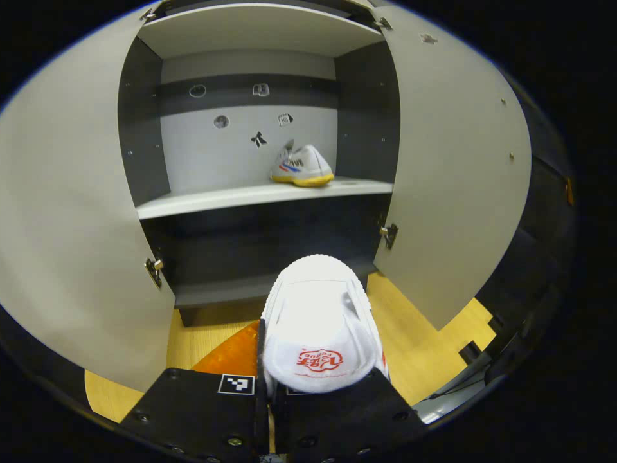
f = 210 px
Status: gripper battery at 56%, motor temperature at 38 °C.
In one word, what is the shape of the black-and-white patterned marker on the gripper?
Rectangular
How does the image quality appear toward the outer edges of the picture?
The outer edges are very dark, with a rounded wide-angle lens distortion.
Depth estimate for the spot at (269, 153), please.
Roughly 52.4 cm from the viewpoint.
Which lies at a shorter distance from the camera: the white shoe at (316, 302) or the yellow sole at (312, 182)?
The white shoe.
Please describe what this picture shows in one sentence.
A gripper holds a white shoe in front of an open cabinet, in which another white shoe with a yellow sole rests on a shelf.
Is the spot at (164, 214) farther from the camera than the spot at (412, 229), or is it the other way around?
The spot at (412, 229) is further.
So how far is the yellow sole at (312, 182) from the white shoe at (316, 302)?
It comes to 23.9 cm.
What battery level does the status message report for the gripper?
The reported gripper battery level is 56%.
